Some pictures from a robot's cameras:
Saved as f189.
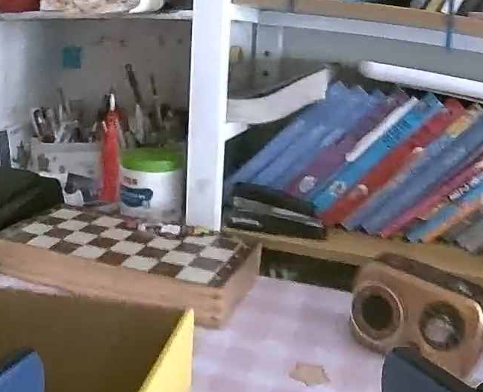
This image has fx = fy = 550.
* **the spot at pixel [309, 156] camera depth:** 70 cm
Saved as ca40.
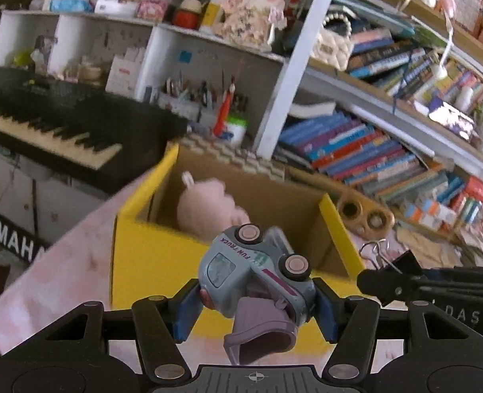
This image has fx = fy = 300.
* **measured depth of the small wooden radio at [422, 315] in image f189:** 47 cm
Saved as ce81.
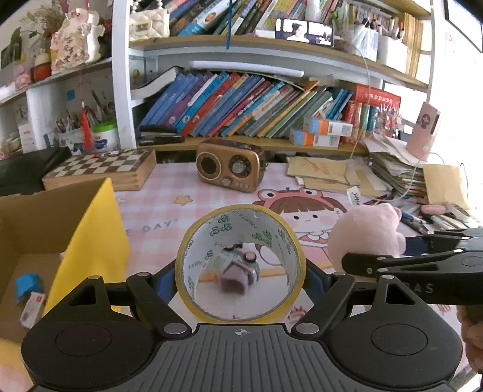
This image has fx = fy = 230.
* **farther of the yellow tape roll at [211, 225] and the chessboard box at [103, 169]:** the chessboard box
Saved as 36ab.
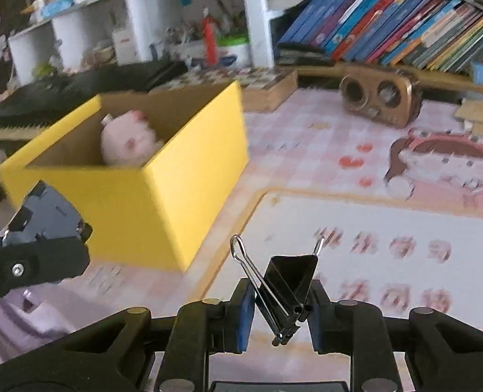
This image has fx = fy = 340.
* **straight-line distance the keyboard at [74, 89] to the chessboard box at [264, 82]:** 60 cm
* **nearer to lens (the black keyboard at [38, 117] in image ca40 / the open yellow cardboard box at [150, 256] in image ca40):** the open yellow cardboard box
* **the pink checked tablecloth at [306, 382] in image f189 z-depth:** 46 cm
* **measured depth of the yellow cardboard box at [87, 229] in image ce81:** 17 cm
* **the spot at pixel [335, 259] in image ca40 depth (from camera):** 33 cm
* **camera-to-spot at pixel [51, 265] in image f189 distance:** 57 cm
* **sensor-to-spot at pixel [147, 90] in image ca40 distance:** 84 cm
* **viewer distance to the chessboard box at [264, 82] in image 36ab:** 62 cm
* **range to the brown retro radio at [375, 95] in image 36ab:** 50 cm
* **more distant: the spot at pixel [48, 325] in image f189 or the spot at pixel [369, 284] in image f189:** the spot at pixel [369, 284] in image f189
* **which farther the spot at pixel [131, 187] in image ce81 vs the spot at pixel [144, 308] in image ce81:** the spot at pixel [131, 187] in image ce81
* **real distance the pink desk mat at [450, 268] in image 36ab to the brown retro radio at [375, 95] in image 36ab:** 32 cm
